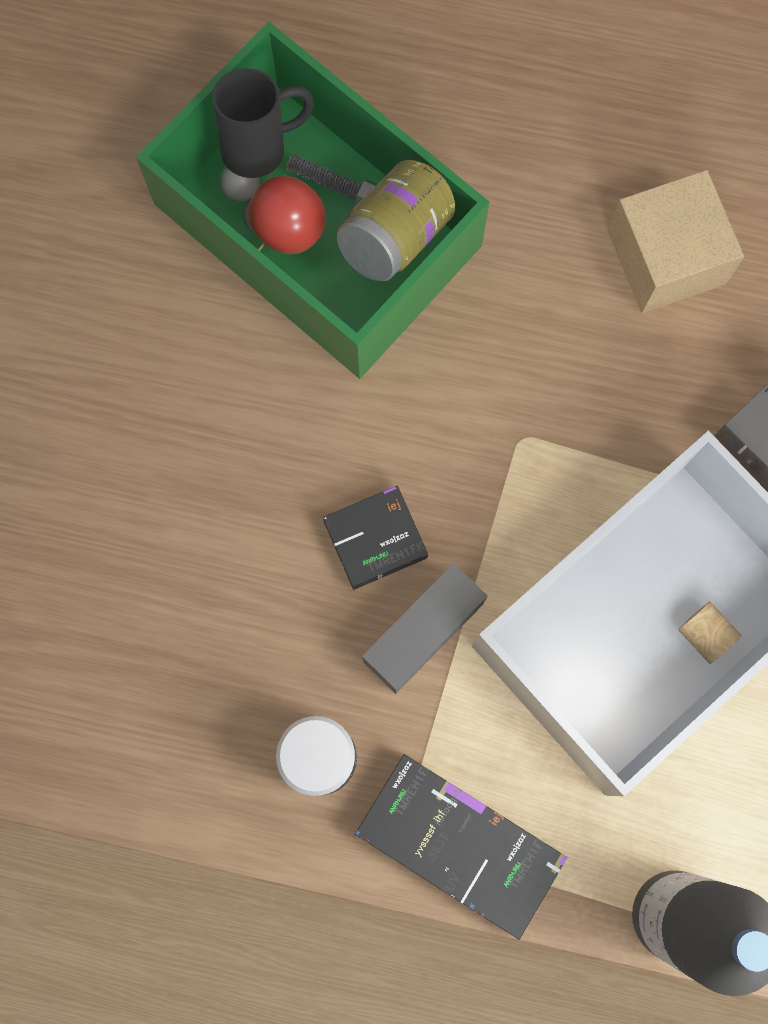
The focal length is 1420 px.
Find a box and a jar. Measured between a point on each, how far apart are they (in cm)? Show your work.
Box: at (375, 537), depth: about 145.6 cm
Jar: at (396, 220), depth: about 138.8 cm
Gap in the image plane: about 31.1 cm
Depth gap = 145.6 - 138.8 = 6.8 cm
Straight-line distance = sqrt(gap in the image plane^2 + depth gap^2) = sqrt(31.1^2 + 6.8^2) = 31.8 cm
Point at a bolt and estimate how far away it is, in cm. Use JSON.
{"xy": [329, 179], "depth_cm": 153.6}
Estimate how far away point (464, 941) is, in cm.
227.2
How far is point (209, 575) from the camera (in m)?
1.480
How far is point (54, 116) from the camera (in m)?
1.578
